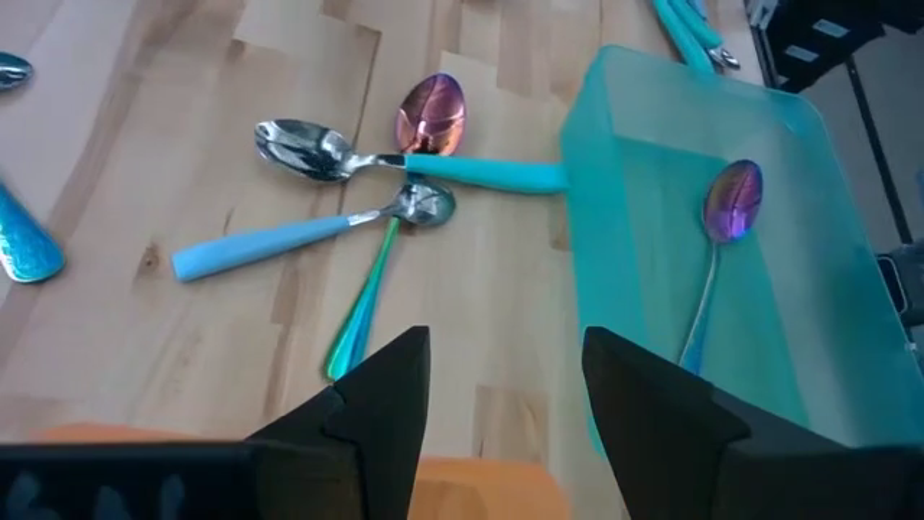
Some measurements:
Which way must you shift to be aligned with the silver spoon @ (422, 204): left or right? Left.
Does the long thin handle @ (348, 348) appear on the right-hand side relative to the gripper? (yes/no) No.
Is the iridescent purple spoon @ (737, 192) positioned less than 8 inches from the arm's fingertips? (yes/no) No.
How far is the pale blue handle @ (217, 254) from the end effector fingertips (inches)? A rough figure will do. Roughly 7 inches.
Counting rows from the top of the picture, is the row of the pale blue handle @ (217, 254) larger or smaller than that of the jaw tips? Smaller.
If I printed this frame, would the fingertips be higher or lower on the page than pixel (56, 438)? Higher.
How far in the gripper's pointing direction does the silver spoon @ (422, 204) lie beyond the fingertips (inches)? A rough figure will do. Roughly 7 inches.
